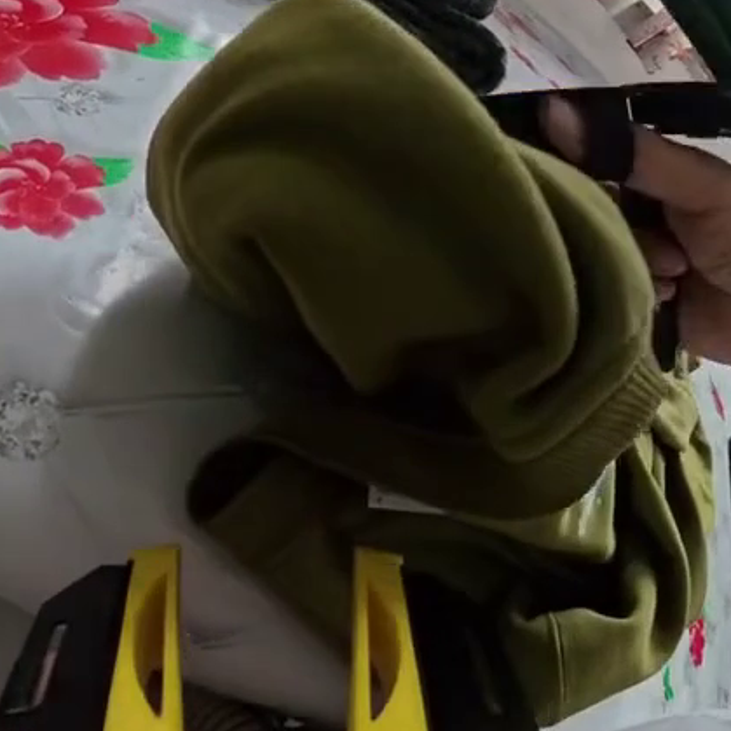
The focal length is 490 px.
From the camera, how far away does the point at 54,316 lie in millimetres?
187

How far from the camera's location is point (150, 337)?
0.209 meters

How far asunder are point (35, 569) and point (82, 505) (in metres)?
0.033

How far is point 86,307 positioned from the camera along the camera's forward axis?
0.198 metres

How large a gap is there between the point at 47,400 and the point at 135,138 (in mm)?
182

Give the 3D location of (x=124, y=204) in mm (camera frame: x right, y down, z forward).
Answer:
(-119, -92, 242)

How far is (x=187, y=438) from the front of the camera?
7.69 inches

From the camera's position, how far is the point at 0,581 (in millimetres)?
148

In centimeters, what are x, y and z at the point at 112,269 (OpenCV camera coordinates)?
(-11.4, -5.2, 21.7)

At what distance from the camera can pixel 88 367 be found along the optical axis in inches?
7.29

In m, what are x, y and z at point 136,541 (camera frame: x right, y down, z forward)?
(-0.088, 0.064, 0.166)

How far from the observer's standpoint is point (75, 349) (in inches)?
7.31

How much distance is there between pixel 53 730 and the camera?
50 mm

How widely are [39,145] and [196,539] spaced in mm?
233

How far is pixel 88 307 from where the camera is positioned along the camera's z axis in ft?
0.651
